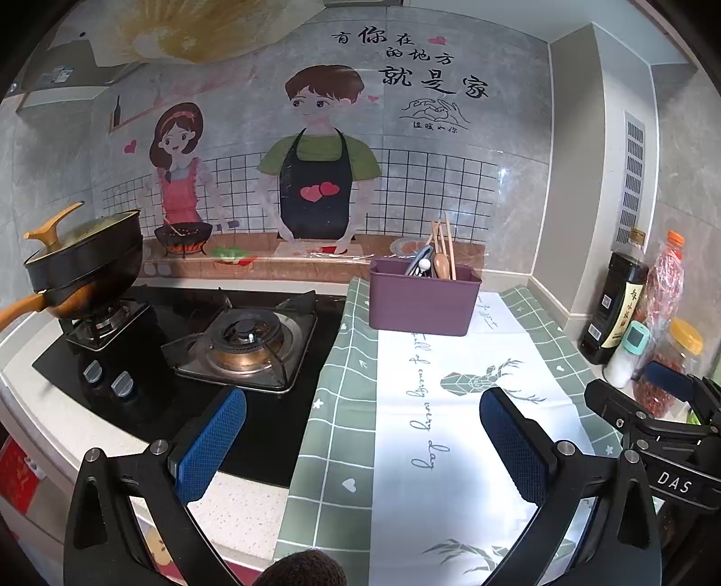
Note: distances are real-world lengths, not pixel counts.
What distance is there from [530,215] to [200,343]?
0.74 meters

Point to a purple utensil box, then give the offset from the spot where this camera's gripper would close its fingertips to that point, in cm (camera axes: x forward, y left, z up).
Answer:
[424,297], offset (31.6, -10.3, 4.7)

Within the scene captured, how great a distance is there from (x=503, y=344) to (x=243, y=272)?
608mm

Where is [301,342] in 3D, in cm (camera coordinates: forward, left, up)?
(43.3, 9.5, -6.0)

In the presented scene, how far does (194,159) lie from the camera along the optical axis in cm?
52.9

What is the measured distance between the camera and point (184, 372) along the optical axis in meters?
0.34

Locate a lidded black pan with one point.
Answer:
(86, 256)

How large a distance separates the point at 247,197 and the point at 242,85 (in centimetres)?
28.2

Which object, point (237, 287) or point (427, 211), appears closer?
point (427, 211)

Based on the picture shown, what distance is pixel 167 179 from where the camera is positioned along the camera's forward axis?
550 millimetres

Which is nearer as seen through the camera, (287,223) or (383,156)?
(383,156)

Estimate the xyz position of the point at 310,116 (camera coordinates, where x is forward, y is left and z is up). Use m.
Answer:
(0.483, 0.108, 0.398)

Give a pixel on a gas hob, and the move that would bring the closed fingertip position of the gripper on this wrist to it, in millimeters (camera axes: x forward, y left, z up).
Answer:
[245,337], offset (270, 179, -17)

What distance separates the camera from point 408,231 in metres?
0.60

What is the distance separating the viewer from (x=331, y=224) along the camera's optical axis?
0.60 meters

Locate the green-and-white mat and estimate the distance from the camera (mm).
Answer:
[450,428], 297 mm

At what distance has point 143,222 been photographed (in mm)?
608

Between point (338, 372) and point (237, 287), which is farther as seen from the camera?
point (237, 287)

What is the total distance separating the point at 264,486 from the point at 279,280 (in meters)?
0.50

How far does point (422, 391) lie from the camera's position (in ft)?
1.18

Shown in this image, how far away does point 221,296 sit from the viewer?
0.57m
